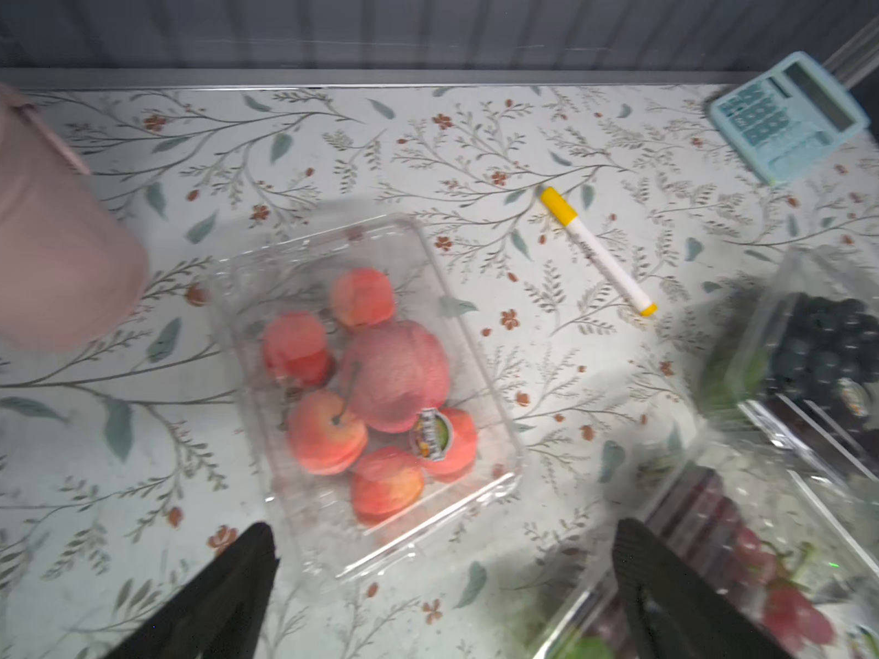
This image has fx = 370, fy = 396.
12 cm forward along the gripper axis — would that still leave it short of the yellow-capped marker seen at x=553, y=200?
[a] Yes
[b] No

a

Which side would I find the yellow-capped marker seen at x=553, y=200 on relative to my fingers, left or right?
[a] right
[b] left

a

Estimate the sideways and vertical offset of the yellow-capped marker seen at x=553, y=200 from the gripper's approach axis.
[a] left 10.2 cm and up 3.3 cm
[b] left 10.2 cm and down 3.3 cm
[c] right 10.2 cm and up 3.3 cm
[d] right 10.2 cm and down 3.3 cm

c

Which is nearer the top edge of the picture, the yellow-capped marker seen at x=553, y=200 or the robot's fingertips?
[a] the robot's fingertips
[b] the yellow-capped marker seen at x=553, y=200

b

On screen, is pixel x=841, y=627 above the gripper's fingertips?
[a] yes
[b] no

b

